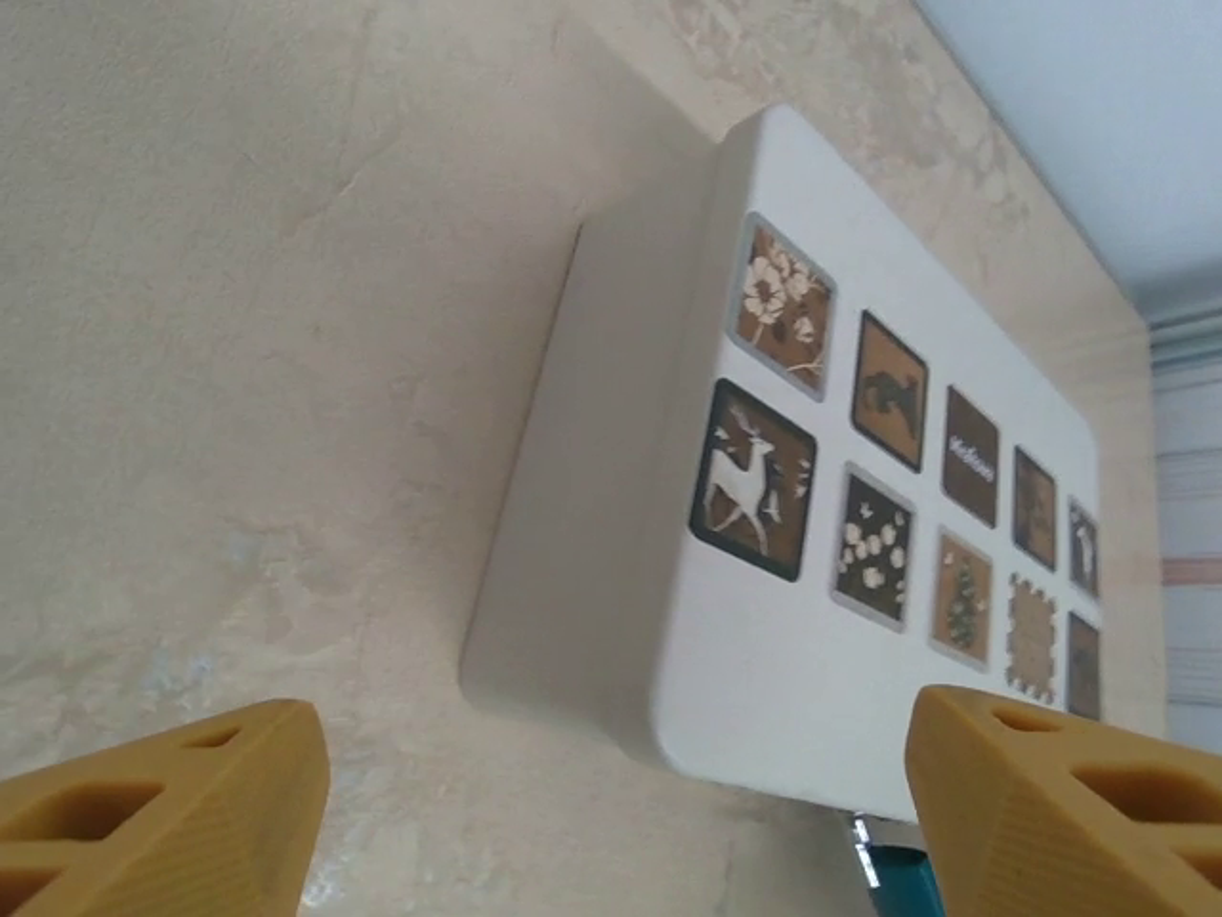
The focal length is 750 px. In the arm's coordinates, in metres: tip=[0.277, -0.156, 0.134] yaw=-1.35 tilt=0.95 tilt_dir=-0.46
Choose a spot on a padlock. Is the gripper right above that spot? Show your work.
Padlock: at (896, 885)
Where the gripper would land: (286, 673)
Gap right in the image ≈ 0.177 m
Gap up in the image ≈ -0.068 m
Image right, in the arm's axes = (cos(yaw), sin(yaw)) = (cos(-1.35), sin(-1.35)) = (0.219, -0.976)
Image up, in the arm's axes = (-sin(yaw), cos(yaw)) = (0.976, 0.219)
Move = gap right × image right + gap up × image up = 0.177 × (0.219, -0.976) + (-0.068) × (0.976, 0.219) = (-0.028, -0.188) m
Target = tip + move = (0.277, -0.156) + (-0.028, -0.188) = (0.249, -0.344) m
Length of the move = √((-0.028)² + (-0.188)²) = 0.190 m
Lined up (within 0.02 m)? 0.190 ≥ 0.02, so no
